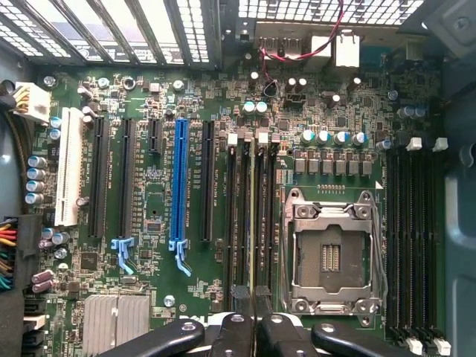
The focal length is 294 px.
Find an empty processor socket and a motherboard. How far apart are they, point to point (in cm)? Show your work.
Empty processor socket: at (331, 252), depth: about 22.4 cm
Motherboard: at (156, 223), depth: about 22.1 cm
Offset in the image plane: about 13.6 cm
Depth offset = 22.4 - 22.1 = 0.3 cm
Straight-line distance = sqrt(offset in the image plane^2 + depth offset^2) = sqrt(13.6^2 + 0.3^2) = 13.6 cm
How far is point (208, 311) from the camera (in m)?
0.219
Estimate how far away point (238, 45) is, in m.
0.221
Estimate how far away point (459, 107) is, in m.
0.217
